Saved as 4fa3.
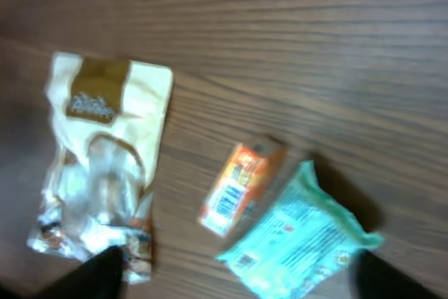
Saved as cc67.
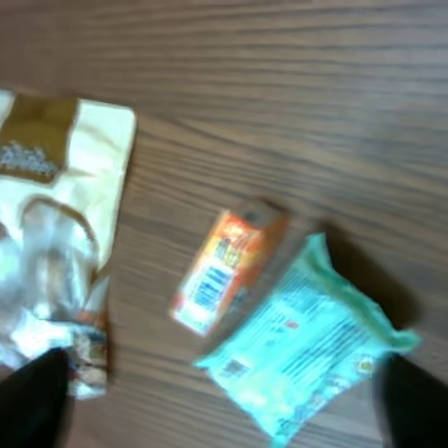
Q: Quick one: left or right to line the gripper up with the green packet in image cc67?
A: Right.
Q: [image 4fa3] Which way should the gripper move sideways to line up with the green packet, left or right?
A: Right.
